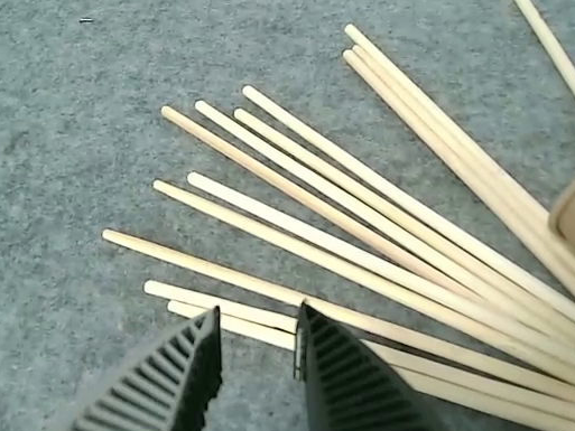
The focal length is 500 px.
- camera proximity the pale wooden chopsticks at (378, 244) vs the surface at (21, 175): the pale wooden chopsticks at (378, 244)
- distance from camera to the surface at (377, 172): 220 mm
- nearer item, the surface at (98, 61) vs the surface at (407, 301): the surface at (407, 301)
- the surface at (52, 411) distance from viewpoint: 178 mm
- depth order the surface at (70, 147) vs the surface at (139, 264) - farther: the surface at (70, 147)
